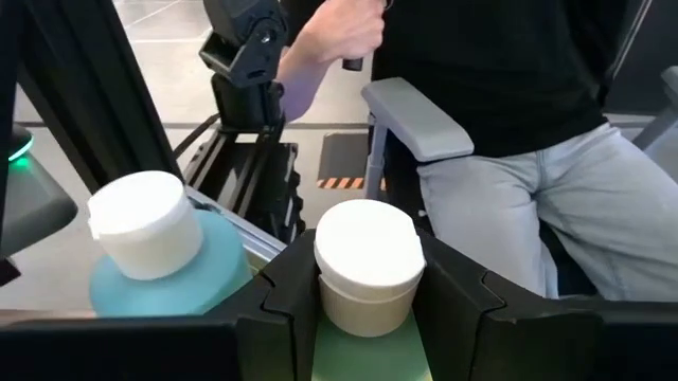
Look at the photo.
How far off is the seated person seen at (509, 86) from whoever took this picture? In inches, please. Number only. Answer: 21.4
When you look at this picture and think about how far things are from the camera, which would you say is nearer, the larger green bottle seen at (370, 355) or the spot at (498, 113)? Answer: larger green bottle seen at (370, 355)
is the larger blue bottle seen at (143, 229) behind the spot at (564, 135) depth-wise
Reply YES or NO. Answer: NO
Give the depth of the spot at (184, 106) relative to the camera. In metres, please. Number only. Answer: 2.130
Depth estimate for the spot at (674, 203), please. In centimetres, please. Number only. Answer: 53.1
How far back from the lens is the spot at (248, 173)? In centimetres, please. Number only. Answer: 34.7
